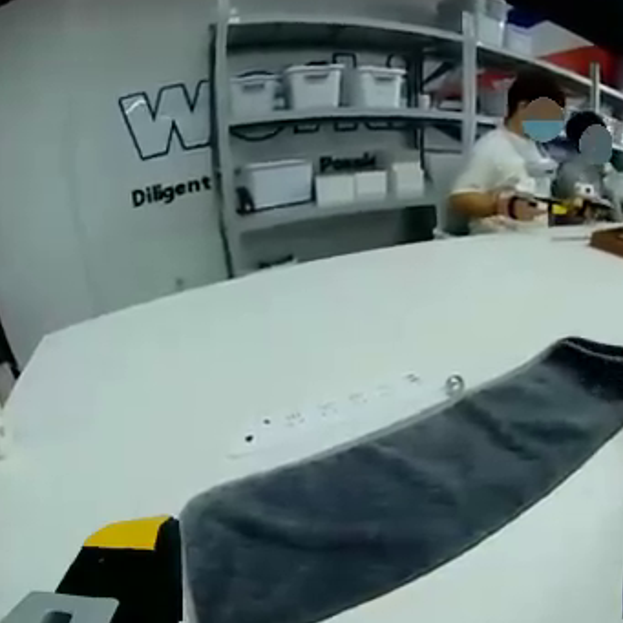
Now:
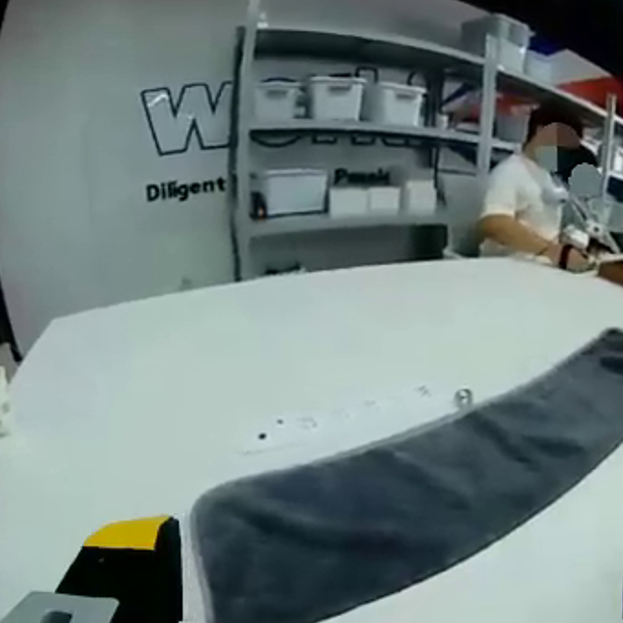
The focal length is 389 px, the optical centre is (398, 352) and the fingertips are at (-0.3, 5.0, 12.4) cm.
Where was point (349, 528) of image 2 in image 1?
[333, 529]
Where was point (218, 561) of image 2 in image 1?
[202, 571]
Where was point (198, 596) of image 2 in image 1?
[188, 601]
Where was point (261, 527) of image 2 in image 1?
[245, 532]
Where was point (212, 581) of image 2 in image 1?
[195, 592]
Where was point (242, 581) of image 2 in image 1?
[226, 590]
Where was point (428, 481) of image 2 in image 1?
[414, 476]
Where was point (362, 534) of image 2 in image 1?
[346, 535]
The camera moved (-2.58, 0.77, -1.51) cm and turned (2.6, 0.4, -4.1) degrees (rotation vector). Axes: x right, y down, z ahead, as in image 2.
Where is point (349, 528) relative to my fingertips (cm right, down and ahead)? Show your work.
Same point in image 1: (333, 529)
Lens distortion: too large to triangulate
Depth by eye ≈ 31.2 cm
Right of the camera ≈ -4.3 cm
Down from the camera ≈ 15.4 cm
Offset = (right, down, depth) − fingertips = (-4.3, 15.4, 31.2) − (-0.3, 5.0, 12.4) = (-4.0, 10.4, 18.8) cm
Between the fingers? no
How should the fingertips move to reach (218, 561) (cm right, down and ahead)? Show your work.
Same point in image 1: (202, 571)
Lens distortion: too large to triangulate
Depth by eye ≈ 25.8 cm
Right of the camera ≈ -14.7 cm
Down from the camera ≈ 17.1 cm
Offset = (right, down, depth) − fingertips = (-14.7, 17.1, 25.8) − (-0.3, 5.0, 12.4) = (-14.4, 12.1, 13.4) cm
Between the fingers? no
